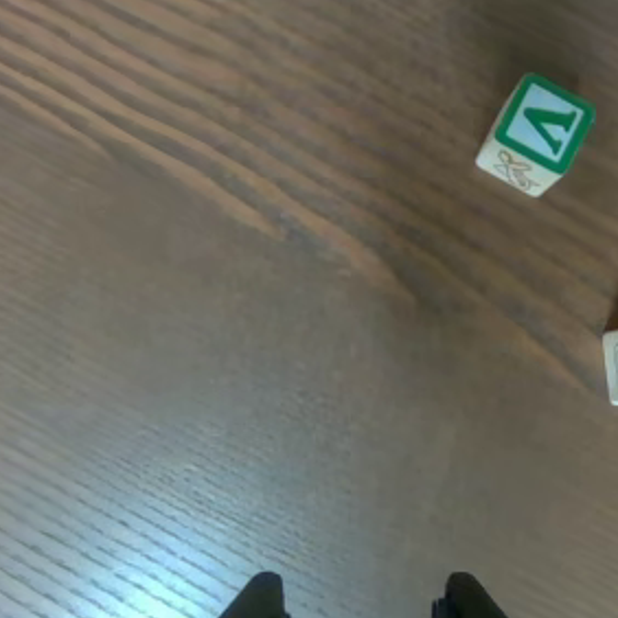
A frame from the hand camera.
Q: Starting at the middle of the photo, does the path to the green-lettered cube at (542, 123) head away from or towards the left border?
A: away from
Q: If this photo were cut into a left photo and a right photo, which one, right or left, would the green-lettered cube at (542, 123) mostly be missing from?
A: left
